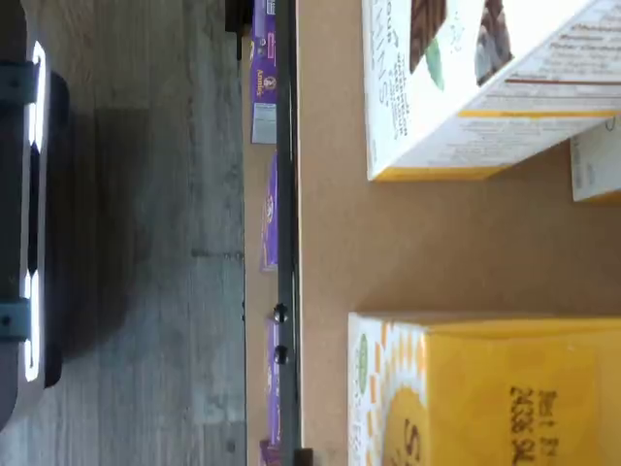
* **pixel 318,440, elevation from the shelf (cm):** 0.0
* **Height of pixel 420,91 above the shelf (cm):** 7.5
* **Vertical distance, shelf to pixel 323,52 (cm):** 0.0
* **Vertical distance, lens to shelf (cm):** 24.0
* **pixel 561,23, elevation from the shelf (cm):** 14.5
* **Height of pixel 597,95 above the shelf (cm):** 10.9
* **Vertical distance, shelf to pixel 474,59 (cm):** 11.1
